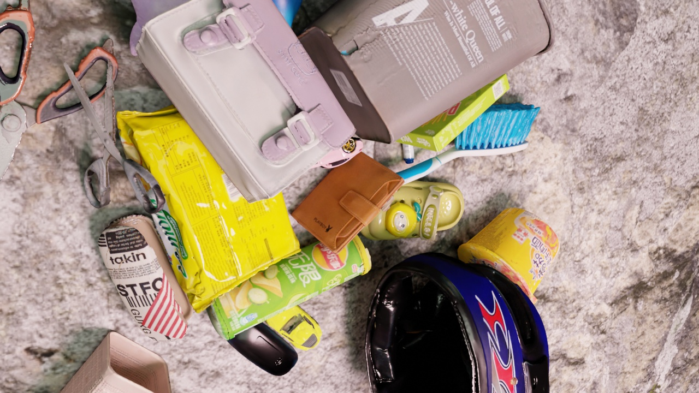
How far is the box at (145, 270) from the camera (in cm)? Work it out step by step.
Edges: (117, 218), (173, 340)
Physical size across the line of sight ≈ 16.2 cm
Size in the image = sqrt((173 - 117)^2 + (340 - 218)^2) = 134 px
Focal length ≈ 500 px
Depth = focal length * physical size / size in the image = 500 * 16.2 / 134 = 60.4 cm
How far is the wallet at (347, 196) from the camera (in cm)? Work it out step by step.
Edges: (382, 164), (315, 237)
Physical size across the line of sight ≈ 13.2 cm
Size in the image = sqrt((382 - 315)^2 + (237 - 164)^2) = 99 px
Depth = focal length * physical size / size in the image = 500 * 13.2 / 99 = 66.7 cm
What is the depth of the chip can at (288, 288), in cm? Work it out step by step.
Edges: (210, 322), (364, 247)
Physical size across the line of sight ≈ 23.0 cm
Size in the image = sqrt((364 - 210)^2 + (322 - 247)^2) = 171 px
Depth = focal length * physical size / size in the image = 500 * 23.0 / 171 = 67.3 cm
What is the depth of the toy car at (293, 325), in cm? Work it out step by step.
Edges: (279, 313), (318, 344)
Physical size across the line of sight ≈ 7.0 cm
Size in the image = sqrt((318 - 279)^2 + (344 - 313)^2) = 50 px
Depth = focal length * physical size / size in the image = 500 * 7.0 / 50 = 70.0 cm
